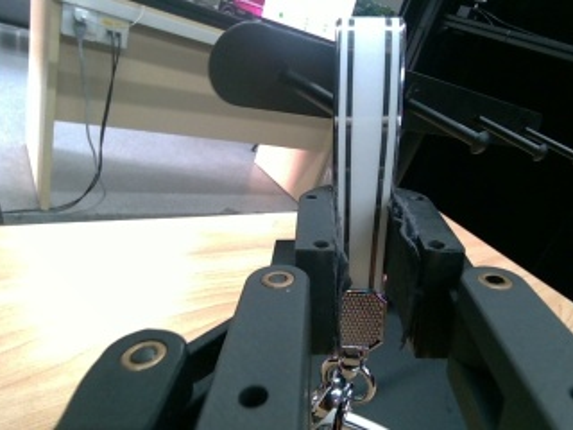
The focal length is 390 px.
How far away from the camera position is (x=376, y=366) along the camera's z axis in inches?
10.93

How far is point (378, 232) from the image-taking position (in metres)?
0.098

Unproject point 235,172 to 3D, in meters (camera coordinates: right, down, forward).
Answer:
(-0.278, -0.236, 2.211)

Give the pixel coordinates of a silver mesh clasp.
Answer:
[360,319]

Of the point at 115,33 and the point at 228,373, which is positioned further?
the point at 115,33

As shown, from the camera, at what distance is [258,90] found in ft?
0.407

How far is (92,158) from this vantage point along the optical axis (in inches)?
70.08

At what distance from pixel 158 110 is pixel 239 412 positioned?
148.9 centimetres

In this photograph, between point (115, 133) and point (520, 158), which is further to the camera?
point (115, 133)

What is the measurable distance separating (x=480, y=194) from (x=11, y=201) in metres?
1.634

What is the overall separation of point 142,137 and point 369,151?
7.582 ft

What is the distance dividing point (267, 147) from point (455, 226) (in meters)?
1.822

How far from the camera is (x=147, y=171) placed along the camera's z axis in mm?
1893

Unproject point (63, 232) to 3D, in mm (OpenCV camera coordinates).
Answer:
(-170, 13, 313)

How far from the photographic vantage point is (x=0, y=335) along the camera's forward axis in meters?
0.224

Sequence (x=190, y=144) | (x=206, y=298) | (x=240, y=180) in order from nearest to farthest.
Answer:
(x=206, y=298)
(x=240, y=180)
(x=190, y=144)

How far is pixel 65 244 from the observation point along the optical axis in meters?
0.302

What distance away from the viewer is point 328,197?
100 mm
